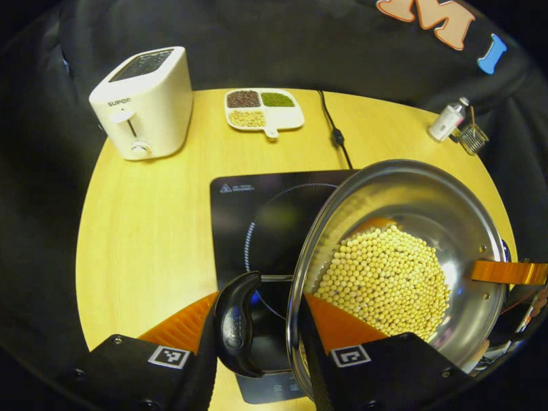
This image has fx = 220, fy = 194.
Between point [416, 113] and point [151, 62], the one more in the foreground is point [151, 62].
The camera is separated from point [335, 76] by forty-four centimetres.
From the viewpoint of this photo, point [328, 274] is eighteen centimetres away.
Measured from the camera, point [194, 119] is thirty-nine centimetres away.
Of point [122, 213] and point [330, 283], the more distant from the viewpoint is point [122, 213].
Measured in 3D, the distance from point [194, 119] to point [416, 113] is sixty-eight centimetres.
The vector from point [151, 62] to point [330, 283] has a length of forty-eight centimetres.
